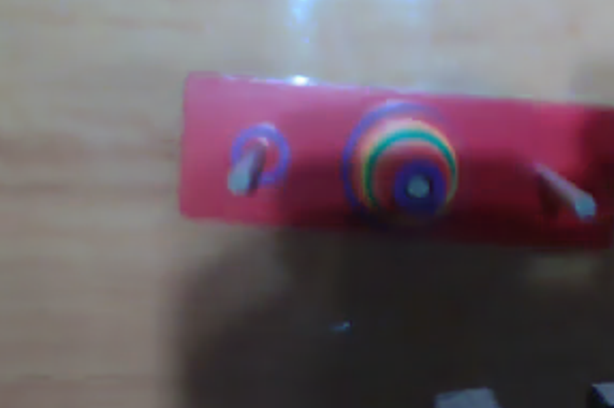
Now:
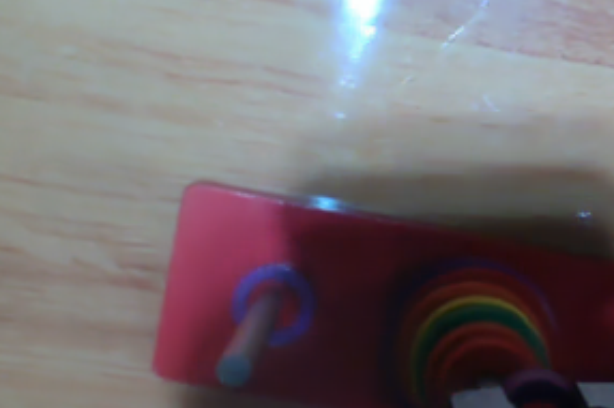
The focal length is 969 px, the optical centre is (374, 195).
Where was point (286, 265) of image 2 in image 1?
[266, 126]
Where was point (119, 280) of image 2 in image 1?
[148, 152]
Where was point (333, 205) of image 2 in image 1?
[296, 78]
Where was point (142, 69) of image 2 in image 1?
out of view
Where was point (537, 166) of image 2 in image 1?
[445, 33]
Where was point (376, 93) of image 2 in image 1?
out of view
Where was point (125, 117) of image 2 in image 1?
[138, 29]
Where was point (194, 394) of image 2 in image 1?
[213, 231]
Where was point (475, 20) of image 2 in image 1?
out of view
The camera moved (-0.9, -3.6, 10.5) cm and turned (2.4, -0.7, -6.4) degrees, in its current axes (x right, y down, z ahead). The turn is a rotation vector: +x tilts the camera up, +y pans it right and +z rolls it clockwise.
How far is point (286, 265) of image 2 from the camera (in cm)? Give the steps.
In image 1: (266, 126)
Lens distortion: small
With the camera's turn undone = (266, 126) rotated by (-2.4, 0.7, 6.4) degrees = (284, 156)
Parallax in y = 156 − 265 = -109 px
Pixels from centre = 156 − 195 = -39 px
Depth = (focal length × move down − pixels from centre × move ahead) ÷ parallax = (969 × (-3.6) − (-39) × 10.5) ÷ (-109) = (-3488.4 − (-409.5)) ÷ (-109) = -3078.9 ÷ (-109) = 28.2 cm
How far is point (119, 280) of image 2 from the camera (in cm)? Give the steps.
In image 1: (148, 152)
Lens distortion: small
With the camera's turn undone = (148, 152) rotated by (-2.4, 0.7, 6.4) degrees = (165, 168)
Parallax in y = 168 − 280 = -112 px
Pixels from centre = 168 − 195 = -27 px
Depth = (focal length × move down − pixels from centre × move ahead) ÷ parallax = (969 × (-3.6) − (-27) × 10.5) ÷ (-112) = (-3488.4 − (-283.5)) ÷ (-112) = -3204.9 ÷ (-112) = 28.6 cm
